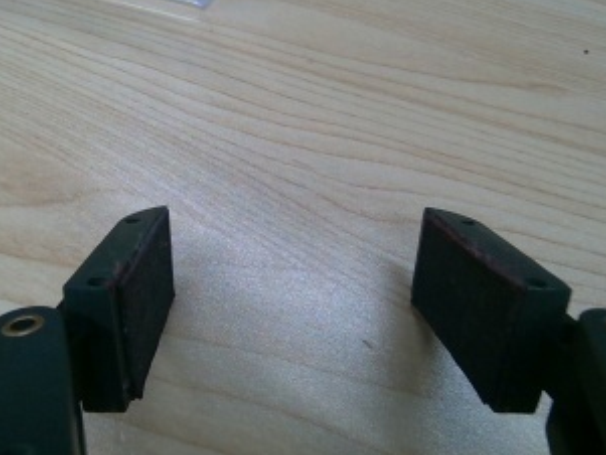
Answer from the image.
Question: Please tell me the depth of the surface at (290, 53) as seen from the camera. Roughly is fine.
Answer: 0.15m.

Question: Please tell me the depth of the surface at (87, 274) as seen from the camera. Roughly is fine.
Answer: 0.07m.

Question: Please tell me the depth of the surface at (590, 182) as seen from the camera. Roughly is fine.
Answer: 0.14m.

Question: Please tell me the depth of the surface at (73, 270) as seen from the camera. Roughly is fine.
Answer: 0.11m.

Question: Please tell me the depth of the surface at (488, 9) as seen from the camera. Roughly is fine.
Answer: 0.18m.

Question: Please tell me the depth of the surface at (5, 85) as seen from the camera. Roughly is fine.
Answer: 0.13m.

